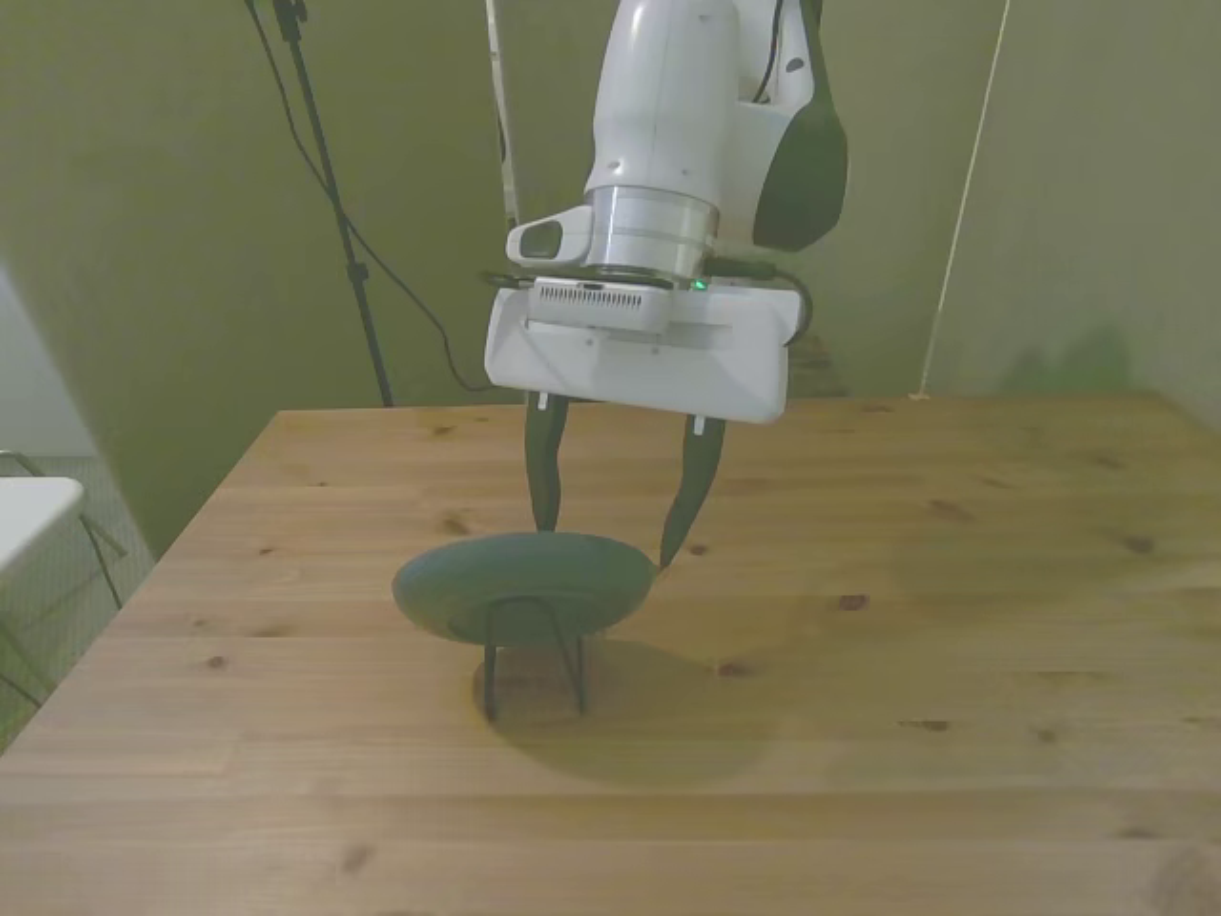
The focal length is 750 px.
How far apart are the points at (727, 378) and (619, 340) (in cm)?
7.4
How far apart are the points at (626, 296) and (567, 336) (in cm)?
5.2
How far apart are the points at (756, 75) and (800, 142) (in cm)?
17.6
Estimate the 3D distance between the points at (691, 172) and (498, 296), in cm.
14.7
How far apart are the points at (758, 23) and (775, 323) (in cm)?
32.5
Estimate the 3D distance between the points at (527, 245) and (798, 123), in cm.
20.4
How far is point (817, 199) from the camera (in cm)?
50.8
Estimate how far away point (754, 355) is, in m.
0.433
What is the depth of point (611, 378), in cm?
46.9
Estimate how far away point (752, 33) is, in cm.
61.1
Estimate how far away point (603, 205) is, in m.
0.442
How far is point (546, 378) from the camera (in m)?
0.489
